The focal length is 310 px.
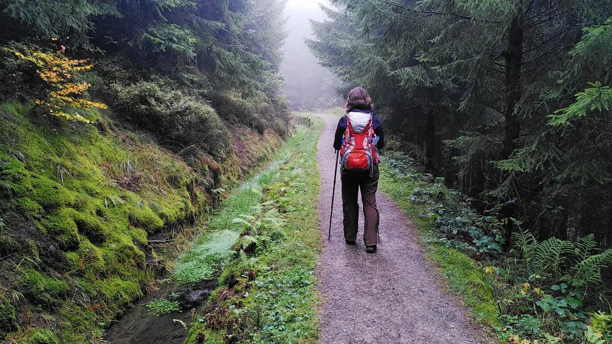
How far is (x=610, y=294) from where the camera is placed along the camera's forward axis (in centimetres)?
484

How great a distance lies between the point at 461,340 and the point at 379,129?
2915 millimetres

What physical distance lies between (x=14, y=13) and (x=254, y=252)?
5.75 meters

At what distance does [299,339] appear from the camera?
3162 mm

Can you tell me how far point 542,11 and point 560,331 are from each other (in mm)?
5685

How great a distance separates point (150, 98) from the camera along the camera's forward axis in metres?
8.01

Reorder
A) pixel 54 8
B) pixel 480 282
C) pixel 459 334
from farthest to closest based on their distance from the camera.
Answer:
1. pixel 54 8
2. pixel 480 282
3. pixel 459 334

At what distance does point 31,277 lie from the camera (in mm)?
3664

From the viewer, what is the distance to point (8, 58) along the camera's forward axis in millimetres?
5105

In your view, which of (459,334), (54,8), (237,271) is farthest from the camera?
(54,8)

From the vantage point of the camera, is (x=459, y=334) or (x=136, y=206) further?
(x=136, y=206)

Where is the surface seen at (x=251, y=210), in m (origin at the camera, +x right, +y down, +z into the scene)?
(-1.37, 0.97, 7.77)

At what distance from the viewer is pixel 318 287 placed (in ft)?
13.4

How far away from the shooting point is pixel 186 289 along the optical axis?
510 centimetres

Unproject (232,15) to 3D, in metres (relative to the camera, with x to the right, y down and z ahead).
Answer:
(-2.90, -6.19, 12.15)

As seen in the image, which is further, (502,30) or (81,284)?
(502,30)

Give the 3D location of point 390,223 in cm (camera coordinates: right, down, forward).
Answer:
(176, 107, 641)

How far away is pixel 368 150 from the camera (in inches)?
182

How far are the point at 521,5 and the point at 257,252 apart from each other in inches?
237

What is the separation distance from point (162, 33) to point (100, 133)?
3.66 meters

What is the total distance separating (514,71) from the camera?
6004 millimetres

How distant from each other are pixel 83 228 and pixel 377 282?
14.5 feet

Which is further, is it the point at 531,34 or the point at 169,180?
the point at 169,180
